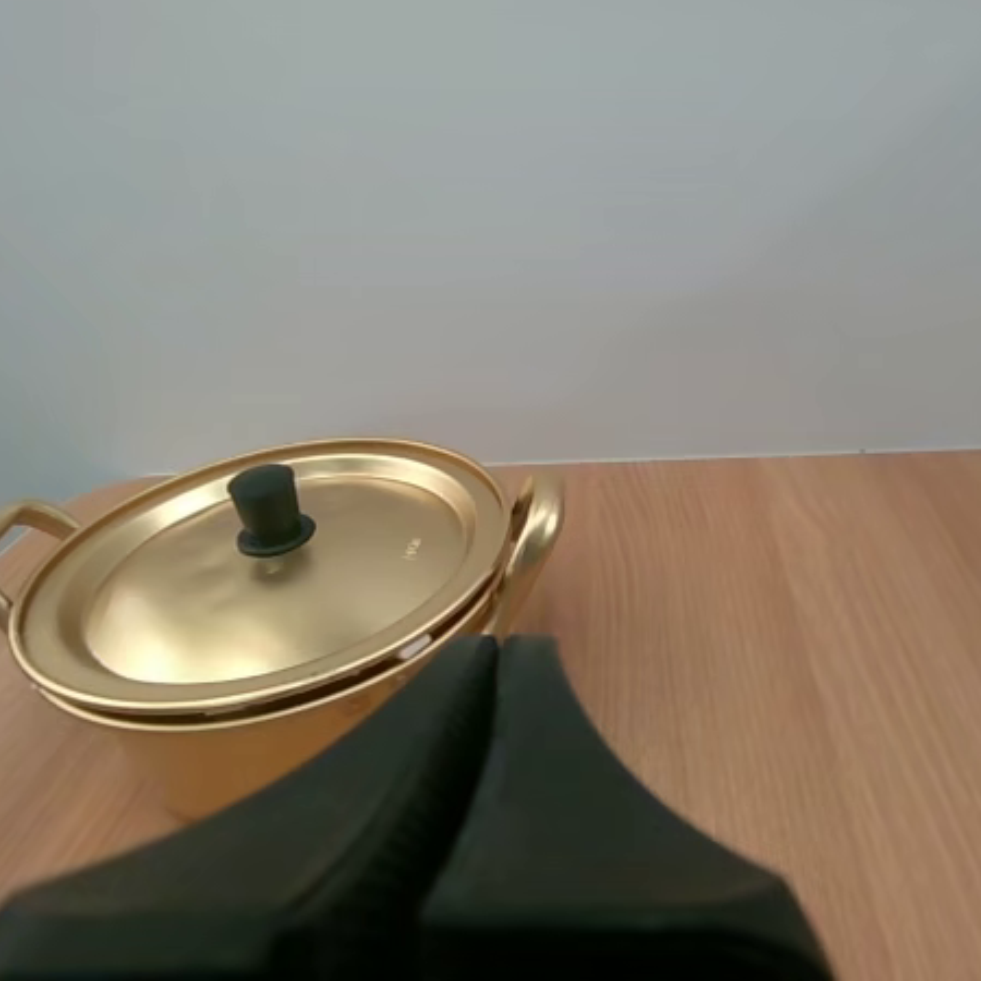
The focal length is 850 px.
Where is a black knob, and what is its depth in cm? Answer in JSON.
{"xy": [262, 491], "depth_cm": 27.2}
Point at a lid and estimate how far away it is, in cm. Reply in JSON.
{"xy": [277, 572], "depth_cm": 26.8}
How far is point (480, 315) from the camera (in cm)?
46.6
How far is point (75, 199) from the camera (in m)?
0.441
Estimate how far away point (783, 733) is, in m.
0.306
